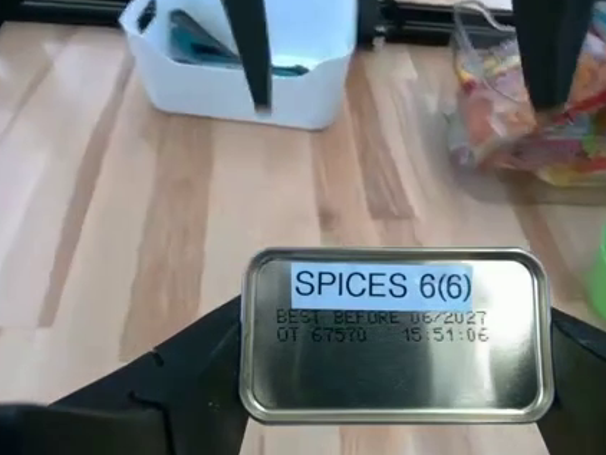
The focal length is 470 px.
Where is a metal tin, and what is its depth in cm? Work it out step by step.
Position in the image: (353, 358)
Endpoints: (243, 335), (549, 335)
Size in the image = 549 - 243 = 306 px
True size ≈ 5.7 cm
Depth = focal length × true size / size in the image = 470 × 5.7 / 306 = 8.8 cm
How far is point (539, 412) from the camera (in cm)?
8.7
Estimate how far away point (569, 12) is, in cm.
12.3
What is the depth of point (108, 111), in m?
0.430
